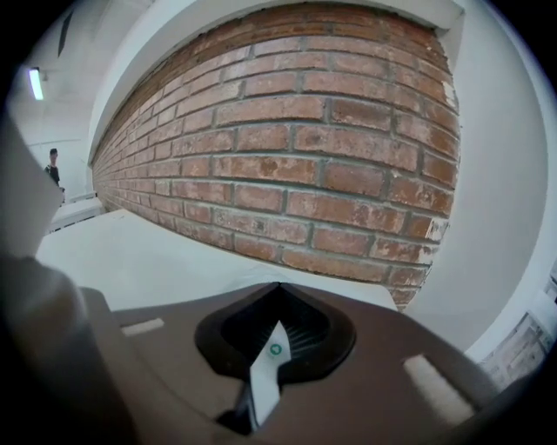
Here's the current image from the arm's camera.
depth at the brick wall @ (305, 149): 20.8 centimetres.
the spot at pixel (265, 188) observed depth: 24.8 centimetres.
viewer distance to the spot at pixel (381, 169): 18.2 centimetres.
the spot at pixel (254, 263) camera distance: 27.8 centimetres.
measured depth of the spot at pixel (268, 223): 26.7 centimetres.
